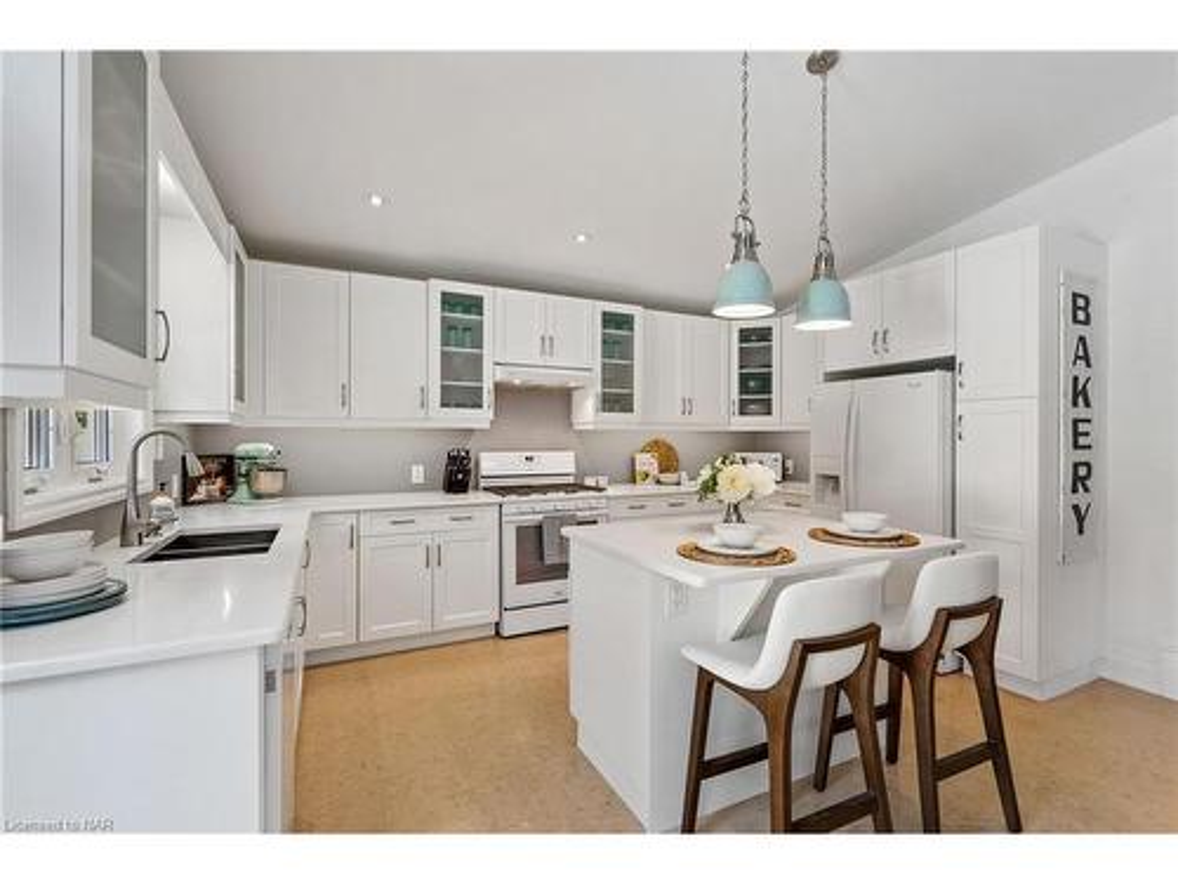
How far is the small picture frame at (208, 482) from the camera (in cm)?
306.7
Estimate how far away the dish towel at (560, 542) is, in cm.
348.4
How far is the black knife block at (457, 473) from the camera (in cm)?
370.0
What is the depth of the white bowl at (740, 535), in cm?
178.7
